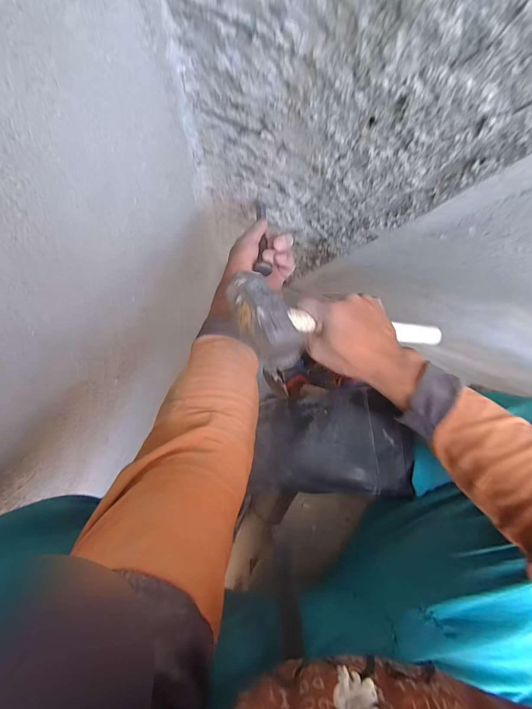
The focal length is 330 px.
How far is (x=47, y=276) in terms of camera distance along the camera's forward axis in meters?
0.241

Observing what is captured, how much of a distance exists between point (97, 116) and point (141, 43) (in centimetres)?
6.7

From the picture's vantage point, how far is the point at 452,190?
0.308 m

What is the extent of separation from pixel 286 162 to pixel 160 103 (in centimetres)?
16.2

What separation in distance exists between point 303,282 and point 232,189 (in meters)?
0.655

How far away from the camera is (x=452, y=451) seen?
30.3 cm

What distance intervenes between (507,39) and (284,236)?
286 mm

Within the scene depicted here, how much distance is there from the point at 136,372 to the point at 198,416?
37.4 cm

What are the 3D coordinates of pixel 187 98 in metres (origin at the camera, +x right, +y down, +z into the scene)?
(-0.083, -0.268, 0.341)

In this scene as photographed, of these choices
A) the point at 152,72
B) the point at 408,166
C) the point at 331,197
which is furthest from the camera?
the point at 331,197

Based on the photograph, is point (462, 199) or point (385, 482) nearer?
point (462, 199)

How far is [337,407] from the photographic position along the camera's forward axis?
0.403 meters

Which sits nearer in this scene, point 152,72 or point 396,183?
point 152,72

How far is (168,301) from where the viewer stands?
63.8cm

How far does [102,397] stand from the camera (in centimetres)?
49.5

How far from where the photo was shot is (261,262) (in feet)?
1.392

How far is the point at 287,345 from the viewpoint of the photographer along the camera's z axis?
0.277 metres

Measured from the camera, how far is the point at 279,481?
417 mm

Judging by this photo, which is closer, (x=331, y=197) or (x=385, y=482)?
(x=385, y=482)

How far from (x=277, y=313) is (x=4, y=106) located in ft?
0.679

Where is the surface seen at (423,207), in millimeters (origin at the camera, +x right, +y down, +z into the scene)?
(175, -163, 361)

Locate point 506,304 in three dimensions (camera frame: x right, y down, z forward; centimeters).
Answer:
(38.6, -7.9, 52.3)

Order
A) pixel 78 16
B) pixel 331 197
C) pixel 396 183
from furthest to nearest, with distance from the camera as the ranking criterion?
pixel 331 197, pixel 396 183, pixel 78 16
